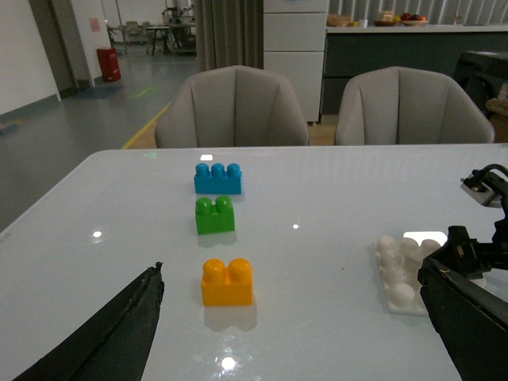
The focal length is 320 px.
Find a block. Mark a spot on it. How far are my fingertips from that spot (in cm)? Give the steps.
Where the fingertips would meet: pixel (282, 261), depth: about 10.2 cm
Block: pixel (226, 286), depth: about 38.4 cm
Forward = object depth - fingertip depth = 38.4 - 10.2 = 28.2 cm
Right of the fingertips: about -4.3 cm
Down from the fingertips: about 8.9 cm
Distance = sqrt(forward^2 + right^2 + down^2) = sqrt(28.2^2 + (-4.3)^2 + 8.9^2) = 29.9 cm
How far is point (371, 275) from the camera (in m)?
0.447
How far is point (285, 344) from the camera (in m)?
0.357
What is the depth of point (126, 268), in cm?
47.1
